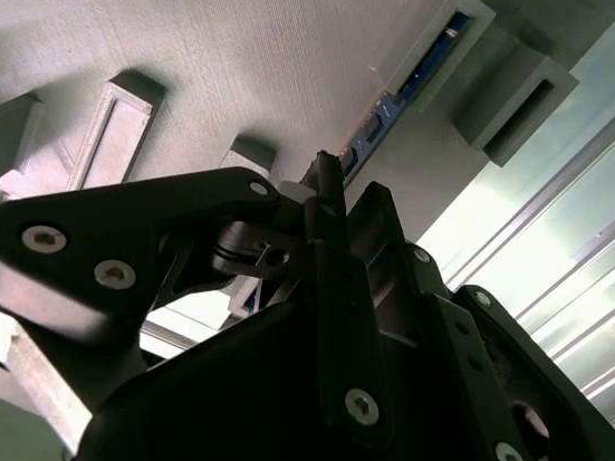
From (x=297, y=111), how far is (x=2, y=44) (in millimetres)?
106

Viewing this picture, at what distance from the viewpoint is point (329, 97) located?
0.530ft

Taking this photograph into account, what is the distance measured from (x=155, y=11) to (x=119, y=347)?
0.395 feet

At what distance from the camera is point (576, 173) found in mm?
183

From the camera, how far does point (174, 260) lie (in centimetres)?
10.0

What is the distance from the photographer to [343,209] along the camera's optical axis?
0.416ft

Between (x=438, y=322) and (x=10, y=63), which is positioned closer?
(x=438, y=322)

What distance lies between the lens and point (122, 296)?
2.79 inches

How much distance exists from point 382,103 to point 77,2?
10.8cm

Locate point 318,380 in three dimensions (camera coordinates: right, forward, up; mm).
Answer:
(2, 70, -24)

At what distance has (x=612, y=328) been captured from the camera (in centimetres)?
23.0

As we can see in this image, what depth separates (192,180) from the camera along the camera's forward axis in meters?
0.107

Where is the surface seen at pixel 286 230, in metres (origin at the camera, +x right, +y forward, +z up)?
(-0.006, 0.117, 0.000)

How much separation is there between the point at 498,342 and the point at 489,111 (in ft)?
0.251

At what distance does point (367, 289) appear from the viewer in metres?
0.096

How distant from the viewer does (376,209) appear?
0.142m

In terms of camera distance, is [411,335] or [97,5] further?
[97,5]

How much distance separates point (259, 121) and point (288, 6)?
0.041m

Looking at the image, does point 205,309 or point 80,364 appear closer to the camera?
point 80,364

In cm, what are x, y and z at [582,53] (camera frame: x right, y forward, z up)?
(9.7, 15.2, 6.3)

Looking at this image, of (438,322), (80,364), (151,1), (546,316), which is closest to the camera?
(80,364)

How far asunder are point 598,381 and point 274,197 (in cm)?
24.3

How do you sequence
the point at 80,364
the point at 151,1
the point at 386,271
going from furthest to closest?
the point at 151,1 → the point at 386,271 → the point at 80,364
